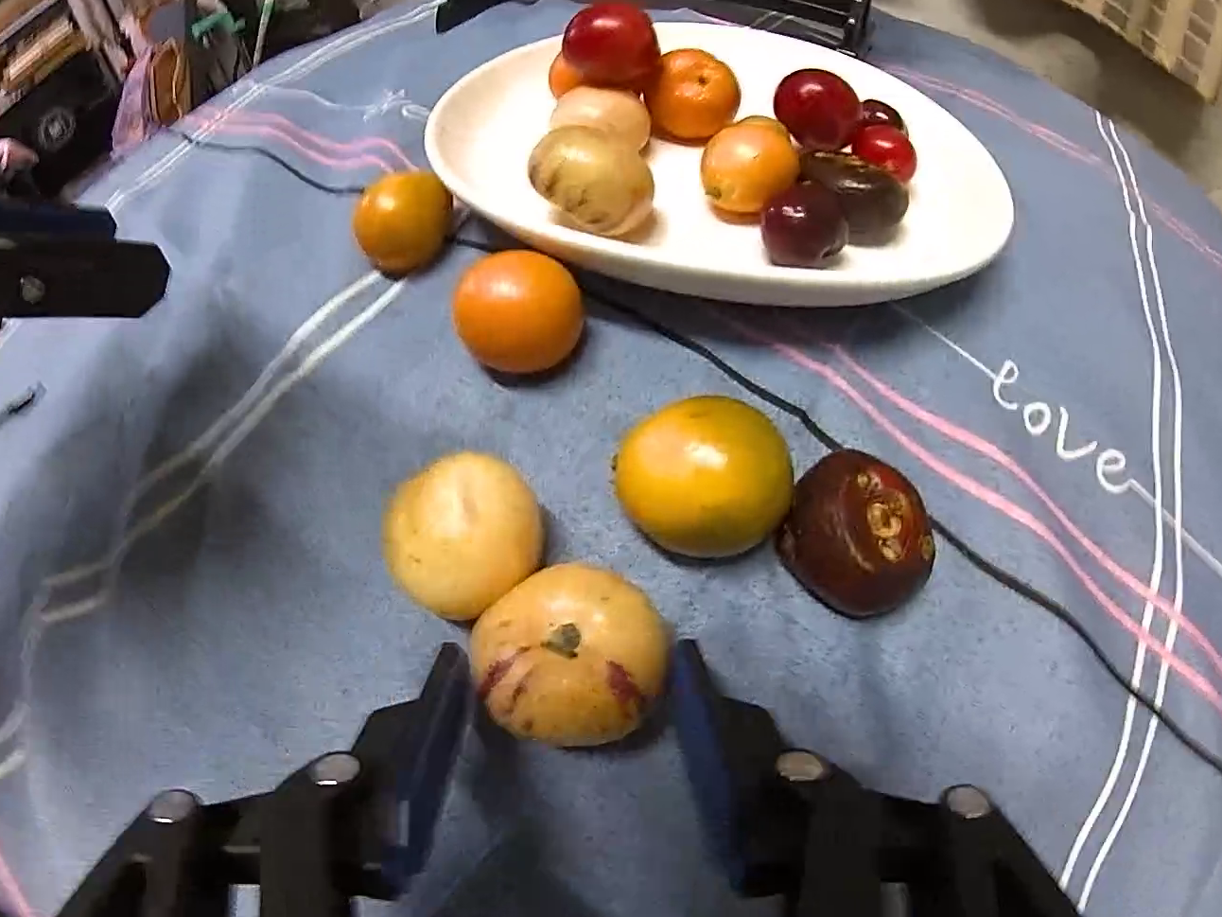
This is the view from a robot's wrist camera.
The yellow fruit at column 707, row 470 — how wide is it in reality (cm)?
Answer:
Measured across, the yellow fruit at column 707, row 470 comes to 3.9 centimetres.
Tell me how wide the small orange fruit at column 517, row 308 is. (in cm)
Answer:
The real width of the small orange fruit at column 517, row 308 is roughly 3.8 centimetres.
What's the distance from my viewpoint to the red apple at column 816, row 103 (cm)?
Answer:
The red apple at column 816, row 103 sits 17.7 centimetres from the camera.
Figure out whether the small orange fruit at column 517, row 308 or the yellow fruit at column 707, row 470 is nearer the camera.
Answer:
Comparing the yellow fruit at column 707, row 470 with the small orange fruit at column 517, row 308, the nearer to the camera is the yellow fruit.
